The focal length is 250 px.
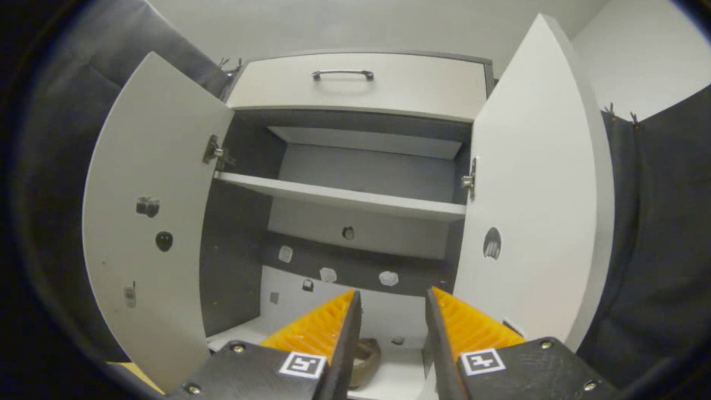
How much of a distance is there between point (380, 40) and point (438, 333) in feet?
4.810

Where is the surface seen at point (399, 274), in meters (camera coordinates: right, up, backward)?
(0.107, -0.218, -0.597)

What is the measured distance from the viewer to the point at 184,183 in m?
0.364

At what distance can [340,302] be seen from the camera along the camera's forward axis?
5.11 inches

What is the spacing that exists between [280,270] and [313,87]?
0.546 metres

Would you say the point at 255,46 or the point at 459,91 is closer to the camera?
the point at 459,91

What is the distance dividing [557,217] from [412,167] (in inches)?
20.86

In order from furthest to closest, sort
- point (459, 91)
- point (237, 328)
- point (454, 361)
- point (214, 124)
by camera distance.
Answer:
1. point (237, 328)
2. point (214, 124)
3. point (459, 91)
4. point (454, 361)

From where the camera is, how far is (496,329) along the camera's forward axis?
0.276 ft

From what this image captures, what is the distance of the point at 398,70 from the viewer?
1.228 feet

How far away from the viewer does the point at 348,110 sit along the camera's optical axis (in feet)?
1.272

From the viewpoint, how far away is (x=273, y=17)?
3.754ft

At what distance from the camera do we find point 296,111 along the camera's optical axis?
16.40 inches

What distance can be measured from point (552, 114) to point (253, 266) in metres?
0.719

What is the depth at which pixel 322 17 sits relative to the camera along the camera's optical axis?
3.729 ft

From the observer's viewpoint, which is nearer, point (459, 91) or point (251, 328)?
point (459, 91)

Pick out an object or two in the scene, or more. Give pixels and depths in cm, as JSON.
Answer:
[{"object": "drawer handle", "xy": [342, 73], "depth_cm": 39.6}, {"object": "brown shoe", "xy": [364, 359], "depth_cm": 45.0}]

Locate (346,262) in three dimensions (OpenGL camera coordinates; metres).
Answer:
(-0.027, -0.188, -0.628)
